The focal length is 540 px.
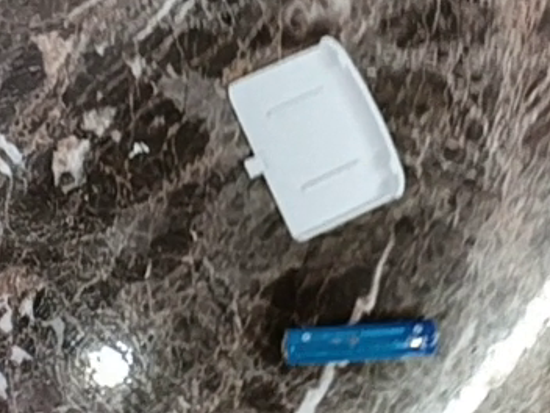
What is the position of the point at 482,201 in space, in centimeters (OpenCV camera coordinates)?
(6.1, -0.1, 15.2)

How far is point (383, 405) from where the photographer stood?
0.151 m

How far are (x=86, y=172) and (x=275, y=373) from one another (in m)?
0.081

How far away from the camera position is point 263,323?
0.500 feet

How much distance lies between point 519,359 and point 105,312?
0.416 feet

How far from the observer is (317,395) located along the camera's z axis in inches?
5.96

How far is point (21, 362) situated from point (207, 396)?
0.200 ft

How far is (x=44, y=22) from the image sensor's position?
15.6cm

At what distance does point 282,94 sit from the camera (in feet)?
0.498

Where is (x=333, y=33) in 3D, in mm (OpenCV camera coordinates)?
(17, -51, 154)

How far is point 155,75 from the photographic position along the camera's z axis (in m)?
0.155

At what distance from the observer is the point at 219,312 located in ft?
0.501

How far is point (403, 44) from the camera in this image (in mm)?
153

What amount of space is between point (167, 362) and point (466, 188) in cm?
10.2

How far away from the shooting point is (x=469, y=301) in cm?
15.1

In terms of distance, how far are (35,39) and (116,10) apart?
29mm

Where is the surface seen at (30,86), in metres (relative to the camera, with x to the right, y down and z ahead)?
(-0.078, -0.037, 0.156)

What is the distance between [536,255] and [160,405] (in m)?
0.123
